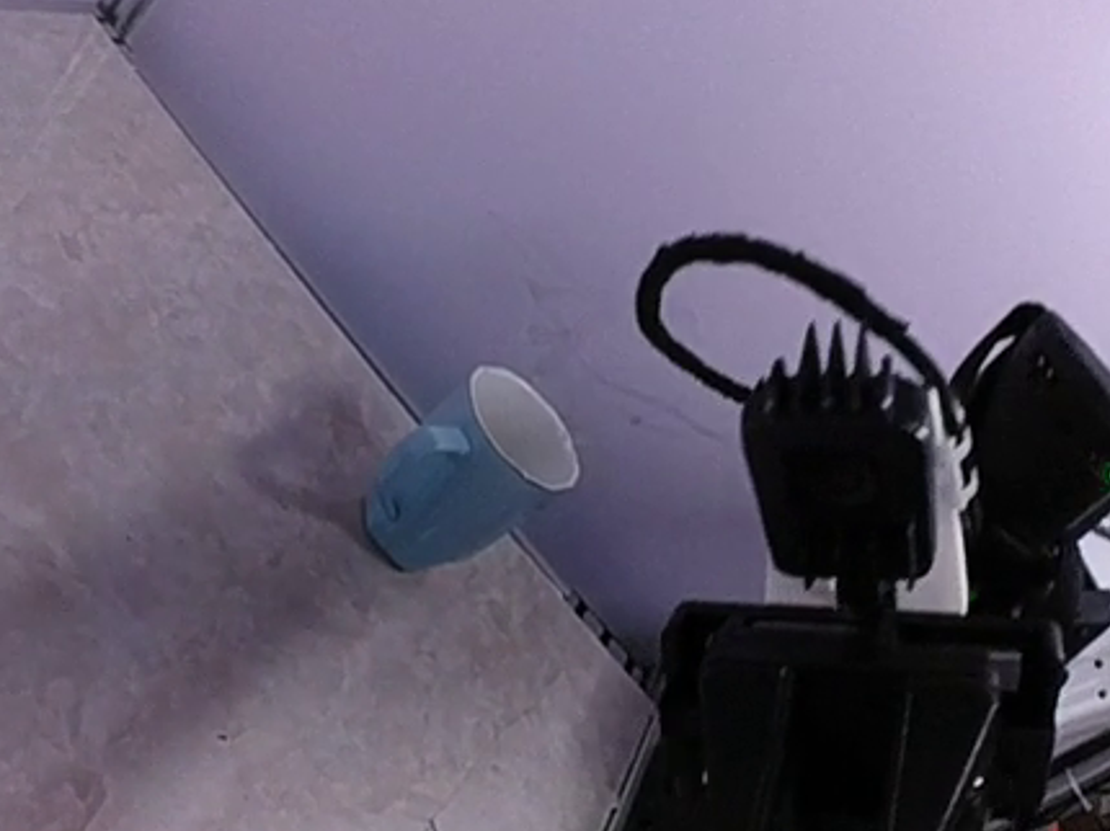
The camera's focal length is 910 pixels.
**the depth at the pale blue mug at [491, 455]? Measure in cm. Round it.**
46 centimeters or so.

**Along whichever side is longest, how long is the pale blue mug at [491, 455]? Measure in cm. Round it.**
Around 13 centimeters, longest side.

